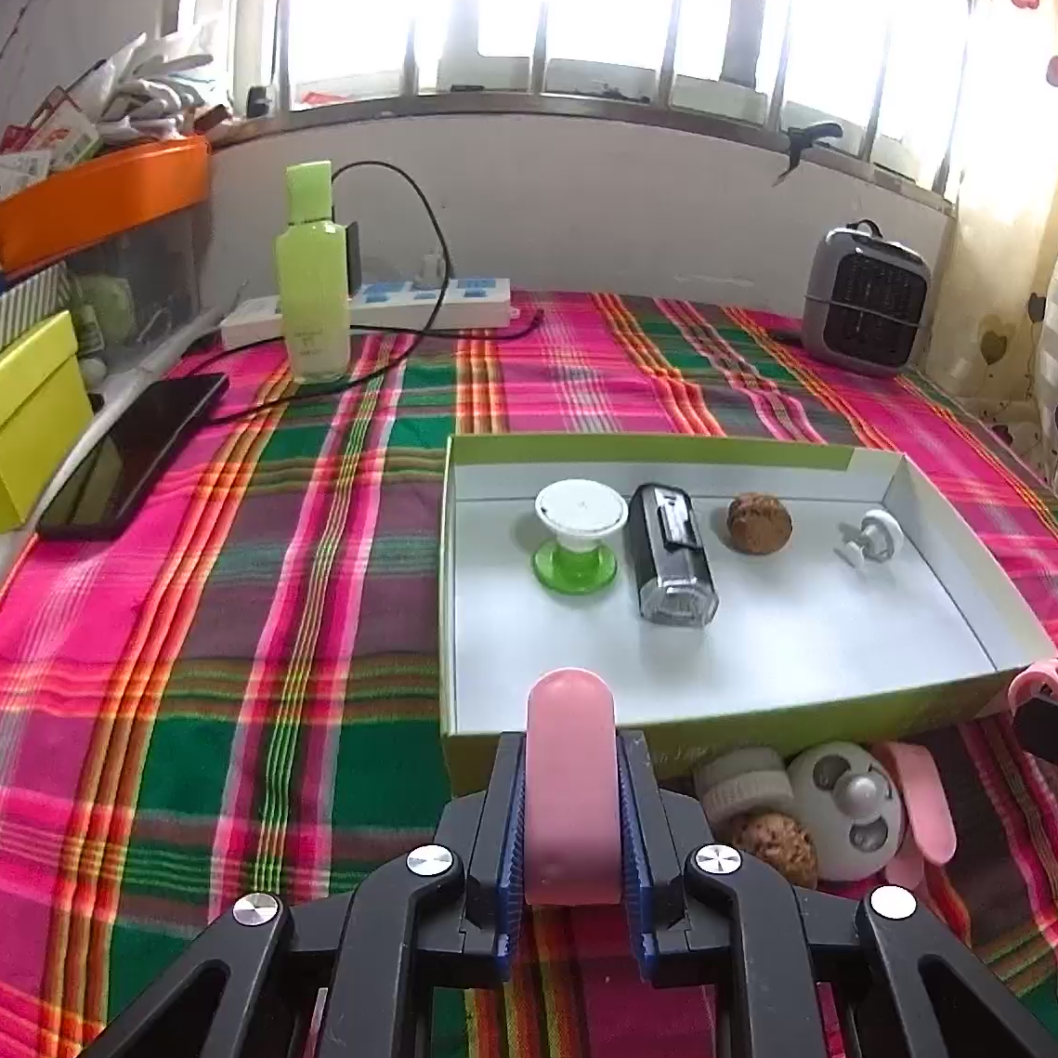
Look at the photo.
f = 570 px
To grab the pink strap at (571, 800) from the side while staying clear of the pink clip at (1051, 678), approach from its left or right side, camera's view?

left

Scanning the picture left to right like English text, which would you reach first, the pale green bottle at (314, 246) or the pink clip at (1051, 678)?

the pale green bottle

If we want the pink strap at (571, 800) and the pale green bottle at (314, 246) less likely to touch, which way should the pink strap at (571, 800) be nudged sideways in the picture, left or right?

right

If you resized a life-size image of the pink strap at (571, 800) to match the actual dimensions of the pale green bottle at (314, 246), would you be shrinking it?

no

Switching sharp focus from the pale green bottle at (314, 246) to the pink strap at (571, 800), should the focus distance move farther or nearer?

nearer

A time-of-flight sensor at the camera times light round trips. Which gives the shorter round trip: the pale green bottle at (314, 246) or the pink clip at (1051, 678)?

the pink clip

